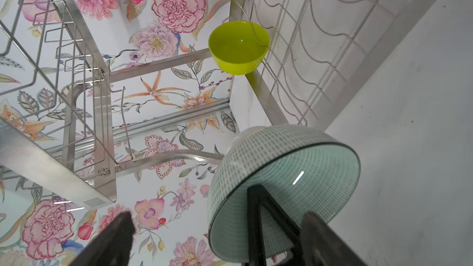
Say whether the pale aqua bowl at (281, 169) is less than 20 cm from the pincer tips.
Yes
right shift needed to reach the lime-yellow bowl at (239, 47)?
Yes
Distance from the jaw tips to the lime-yellow bowl at (239, 47) along the approach axis?
37.1 cm
